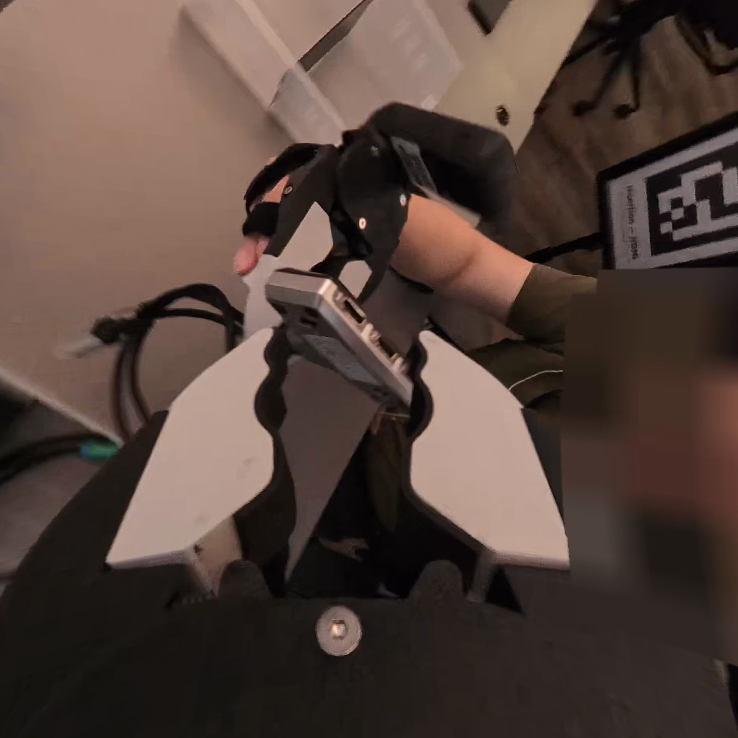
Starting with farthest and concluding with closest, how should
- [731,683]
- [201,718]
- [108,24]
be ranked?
[731,683]
[108,24]
[201,718]

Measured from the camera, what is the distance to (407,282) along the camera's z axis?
60.4 centimetres

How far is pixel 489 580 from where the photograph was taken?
0.212 ft

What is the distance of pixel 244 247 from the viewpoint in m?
0.243

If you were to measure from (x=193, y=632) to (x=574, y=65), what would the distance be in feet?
8.614

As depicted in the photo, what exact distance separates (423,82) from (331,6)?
0.520ft

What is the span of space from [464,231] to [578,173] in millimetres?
1921

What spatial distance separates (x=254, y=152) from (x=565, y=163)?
1.974m

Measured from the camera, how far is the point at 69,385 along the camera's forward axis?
1.255ft

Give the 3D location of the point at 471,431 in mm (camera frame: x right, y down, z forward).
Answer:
(22, 14, 87)

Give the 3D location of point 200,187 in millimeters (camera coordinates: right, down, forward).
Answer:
(-198, -213, 442)

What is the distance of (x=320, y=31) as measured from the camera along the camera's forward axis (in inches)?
20.12

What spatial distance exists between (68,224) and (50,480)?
259mm

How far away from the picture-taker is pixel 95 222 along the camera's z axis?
15.32 inches

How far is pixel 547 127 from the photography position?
1.852m

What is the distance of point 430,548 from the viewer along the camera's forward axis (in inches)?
2.84

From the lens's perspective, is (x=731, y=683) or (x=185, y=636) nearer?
(x=185, y=636)

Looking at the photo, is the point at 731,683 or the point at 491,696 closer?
the point at 491,696

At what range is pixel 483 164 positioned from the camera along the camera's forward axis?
188 mm

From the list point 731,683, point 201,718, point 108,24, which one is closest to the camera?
point 201,718

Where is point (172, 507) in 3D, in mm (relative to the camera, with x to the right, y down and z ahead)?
(-35, 25, 69)

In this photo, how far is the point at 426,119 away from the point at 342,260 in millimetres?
93
